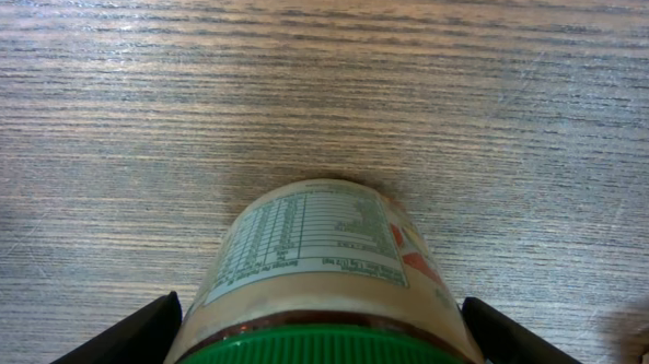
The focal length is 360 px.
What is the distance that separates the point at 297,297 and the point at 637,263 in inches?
4.97

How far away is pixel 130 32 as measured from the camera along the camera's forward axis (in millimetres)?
94

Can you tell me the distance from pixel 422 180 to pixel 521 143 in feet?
0.100

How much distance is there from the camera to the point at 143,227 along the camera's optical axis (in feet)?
0.384

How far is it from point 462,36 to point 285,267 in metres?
0.075

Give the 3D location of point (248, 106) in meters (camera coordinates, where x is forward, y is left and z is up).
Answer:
(0.102, 0.022, 0.022)

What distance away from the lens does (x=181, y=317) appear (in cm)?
9.5

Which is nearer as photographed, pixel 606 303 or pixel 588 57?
pixel 588 57

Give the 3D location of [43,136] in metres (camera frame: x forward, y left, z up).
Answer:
(0.105, 0.085, 0.014)

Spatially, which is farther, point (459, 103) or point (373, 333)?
point (459, 103)

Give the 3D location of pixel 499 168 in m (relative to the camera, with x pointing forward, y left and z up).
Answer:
(0.108, -0.053, 0.004)

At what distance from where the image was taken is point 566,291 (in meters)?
0.126

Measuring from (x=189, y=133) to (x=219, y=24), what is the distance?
0.032 meters

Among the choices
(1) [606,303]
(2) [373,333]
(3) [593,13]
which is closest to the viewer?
(2) [373,333]

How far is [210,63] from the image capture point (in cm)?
9.7

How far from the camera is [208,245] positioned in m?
0.120

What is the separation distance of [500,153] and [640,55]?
0.140ft

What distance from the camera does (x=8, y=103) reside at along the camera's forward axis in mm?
102

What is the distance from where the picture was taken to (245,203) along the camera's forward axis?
11.4 centimetres

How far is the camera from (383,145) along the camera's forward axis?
0.106 metres

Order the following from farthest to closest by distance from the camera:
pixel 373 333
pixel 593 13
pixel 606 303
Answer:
pixel 606 303 > pixel 593 13 > pixel 373 333

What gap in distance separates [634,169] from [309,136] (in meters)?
0.099
